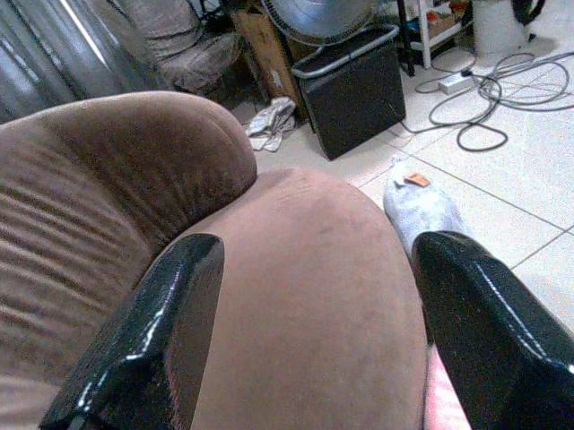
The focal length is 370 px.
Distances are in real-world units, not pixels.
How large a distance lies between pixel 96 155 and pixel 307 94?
0.79 m

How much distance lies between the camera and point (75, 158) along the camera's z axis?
686mm

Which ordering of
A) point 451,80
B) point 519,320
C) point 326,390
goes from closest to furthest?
point 519,320
point 326,390
point 451,80

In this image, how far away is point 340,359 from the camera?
437 millimetres

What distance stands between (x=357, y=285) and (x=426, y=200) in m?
0.22

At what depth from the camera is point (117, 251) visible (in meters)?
0.71

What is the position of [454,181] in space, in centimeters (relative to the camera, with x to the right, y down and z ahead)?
(51.1, -10.8, 113.2)

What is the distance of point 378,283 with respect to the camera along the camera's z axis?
51.0 cm

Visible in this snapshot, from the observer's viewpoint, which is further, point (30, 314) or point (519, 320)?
point (30, 314)

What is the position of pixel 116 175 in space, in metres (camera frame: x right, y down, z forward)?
(-0.334, -0.080, 0.714)

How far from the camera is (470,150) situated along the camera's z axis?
1209mm

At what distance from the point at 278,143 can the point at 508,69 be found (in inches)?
39.02

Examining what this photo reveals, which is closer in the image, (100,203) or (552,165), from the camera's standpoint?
(100,203)

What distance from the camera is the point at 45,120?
0.69m

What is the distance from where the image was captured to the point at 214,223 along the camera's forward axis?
769 millimetres

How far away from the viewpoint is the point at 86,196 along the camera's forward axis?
688 millimetres

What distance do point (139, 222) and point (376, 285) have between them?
1.611 feet

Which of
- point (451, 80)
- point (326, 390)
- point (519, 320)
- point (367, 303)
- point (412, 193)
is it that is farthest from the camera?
point (451, 80)

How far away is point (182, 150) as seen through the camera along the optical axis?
74.5cm

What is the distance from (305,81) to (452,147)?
0.56 m

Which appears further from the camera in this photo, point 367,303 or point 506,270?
point 367,303

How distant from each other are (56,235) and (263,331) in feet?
1.34

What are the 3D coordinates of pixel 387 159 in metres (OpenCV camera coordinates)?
(0.358, -0.204, 1.328)
